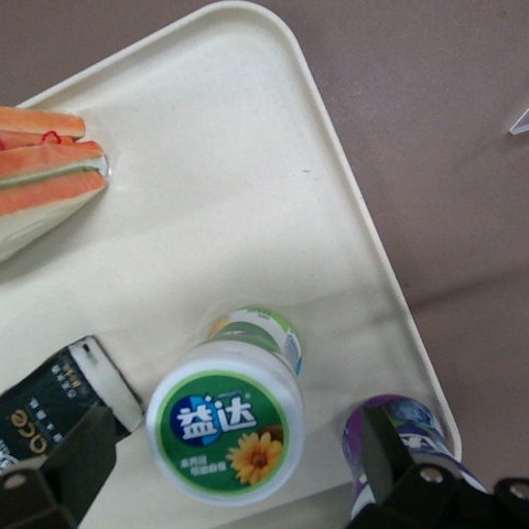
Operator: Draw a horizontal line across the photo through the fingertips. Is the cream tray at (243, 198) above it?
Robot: Yes.
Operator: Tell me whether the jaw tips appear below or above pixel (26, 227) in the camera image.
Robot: In the camera image, the jaw tips are below pixel (26, 227).
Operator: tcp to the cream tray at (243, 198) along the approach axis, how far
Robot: 7.1 centimetres forward.
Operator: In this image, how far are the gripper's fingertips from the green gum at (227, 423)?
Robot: The gap is 1.4 centimetres.
